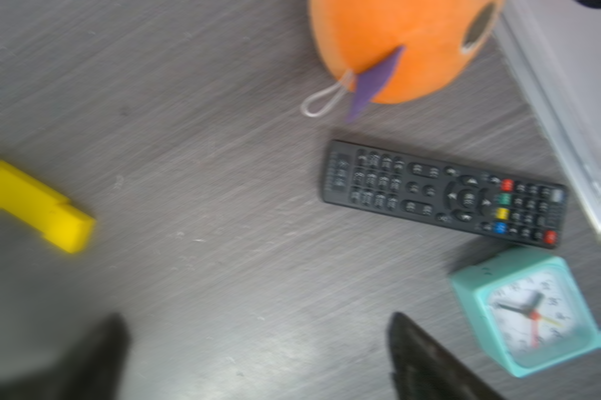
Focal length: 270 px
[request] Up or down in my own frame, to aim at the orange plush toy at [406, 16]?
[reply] up
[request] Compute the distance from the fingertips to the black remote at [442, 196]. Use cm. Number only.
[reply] 16.5
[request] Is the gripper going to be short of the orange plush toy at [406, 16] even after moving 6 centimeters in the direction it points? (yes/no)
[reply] Yes.
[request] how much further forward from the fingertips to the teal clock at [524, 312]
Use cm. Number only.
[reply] 5.9
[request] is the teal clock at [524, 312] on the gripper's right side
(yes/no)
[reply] Yes.
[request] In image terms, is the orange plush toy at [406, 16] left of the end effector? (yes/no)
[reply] No.
